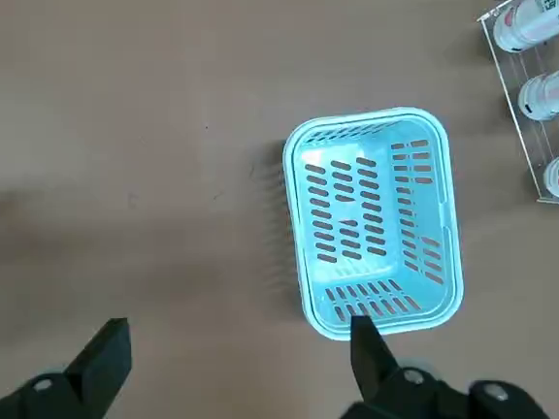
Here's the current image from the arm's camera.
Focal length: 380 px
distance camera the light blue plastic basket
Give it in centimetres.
59.8 cm
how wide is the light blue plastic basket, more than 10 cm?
yes
